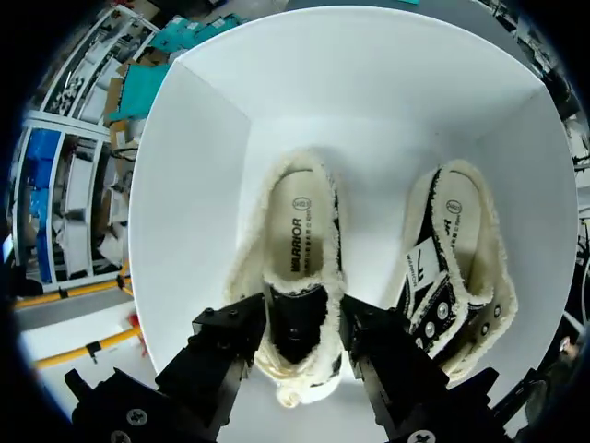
In this photo, of the point at (370,245) and the point at (449,199), the more distant one is the point at (370,245).
Of the two, the point at (288,317) and the point at (200,281), the one nearest the camera is the point at (288,317).
By my estimate, the point at (190,231) is 15.5 centimeters from the camera.
As the crow flies, the point at (302,327) to the point at (370,245) is 10.4 centimeters.
